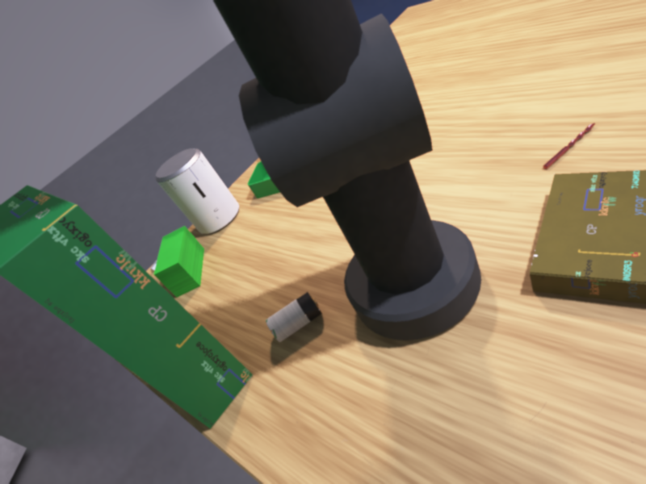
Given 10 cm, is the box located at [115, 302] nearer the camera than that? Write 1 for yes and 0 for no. 0
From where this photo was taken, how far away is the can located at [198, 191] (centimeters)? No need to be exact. 58 cm
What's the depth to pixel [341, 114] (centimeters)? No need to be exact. 24 cm
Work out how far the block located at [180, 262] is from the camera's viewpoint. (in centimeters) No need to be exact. 52 cm
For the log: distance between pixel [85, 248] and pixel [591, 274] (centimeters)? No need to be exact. 35 cm
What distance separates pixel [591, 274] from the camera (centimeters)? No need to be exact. 30 cm
